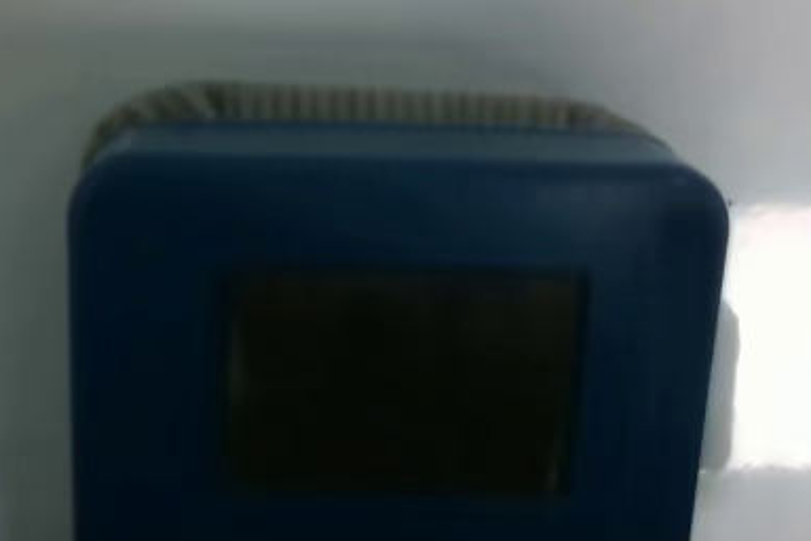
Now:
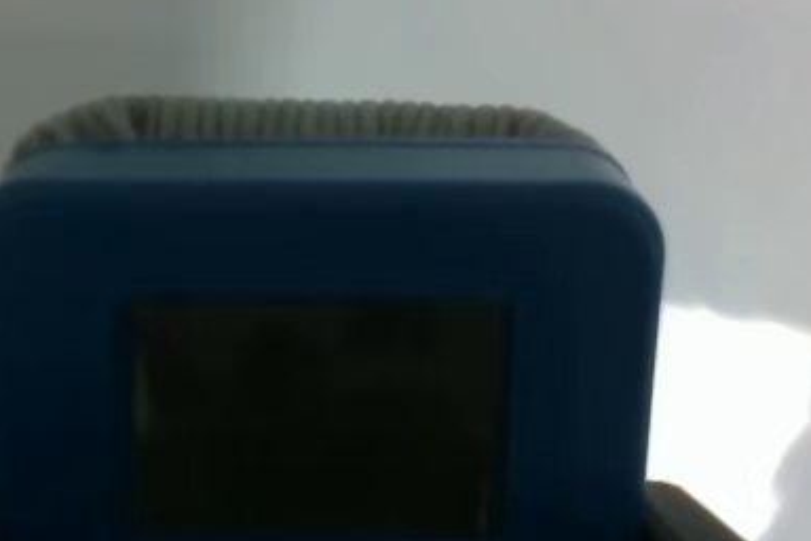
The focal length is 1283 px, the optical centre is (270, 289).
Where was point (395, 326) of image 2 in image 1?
moved
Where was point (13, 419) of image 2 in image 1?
on the gripper
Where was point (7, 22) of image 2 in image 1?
out of view
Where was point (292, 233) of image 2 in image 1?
moved
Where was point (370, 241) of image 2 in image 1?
moved
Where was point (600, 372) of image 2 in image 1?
on the gripper
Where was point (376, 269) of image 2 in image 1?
moved
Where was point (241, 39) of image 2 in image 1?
out of view
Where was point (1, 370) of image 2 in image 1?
on the gripper
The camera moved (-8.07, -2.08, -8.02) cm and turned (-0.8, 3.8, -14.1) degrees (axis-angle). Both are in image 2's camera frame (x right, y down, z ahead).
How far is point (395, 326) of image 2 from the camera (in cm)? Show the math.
Same point in image 1: it moved, so can't triangulate
Estimated depth ≈ 9.8 cm
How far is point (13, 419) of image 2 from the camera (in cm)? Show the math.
Same point in image 1: it moves with the camera, so can't triangulate
Estimated depth ≈ 10.0 cm
